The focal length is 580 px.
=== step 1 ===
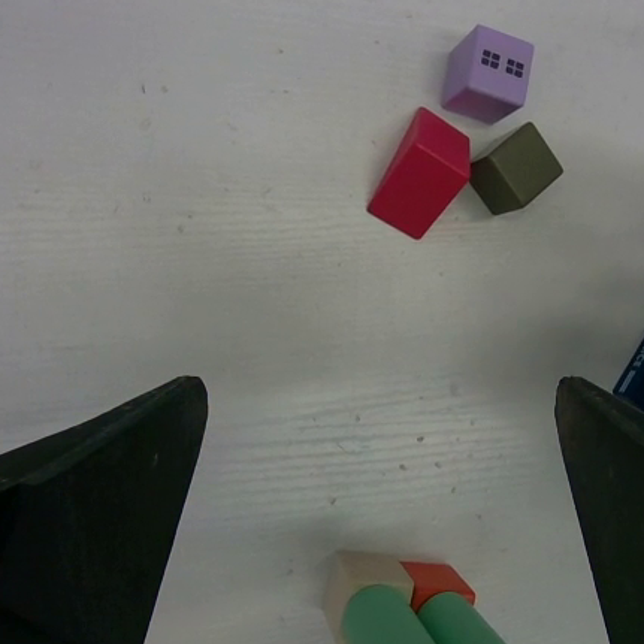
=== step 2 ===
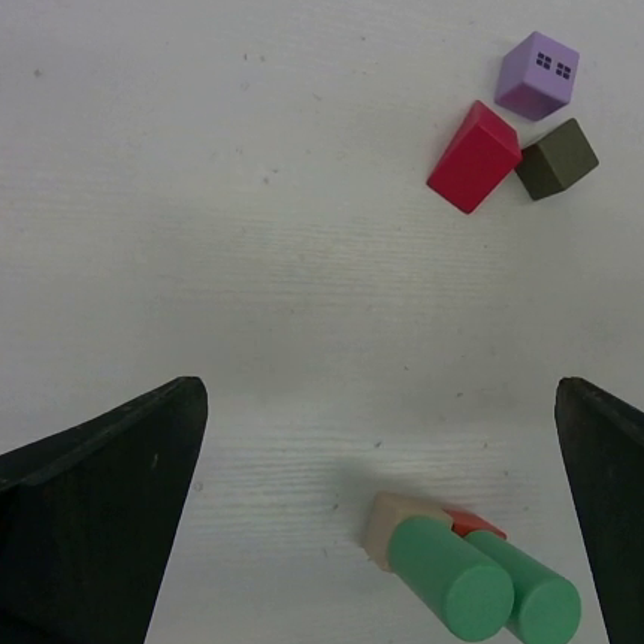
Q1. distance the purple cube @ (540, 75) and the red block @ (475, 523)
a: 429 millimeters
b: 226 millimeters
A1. b

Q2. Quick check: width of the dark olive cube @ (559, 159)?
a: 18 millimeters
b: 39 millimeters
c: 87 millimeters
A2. b

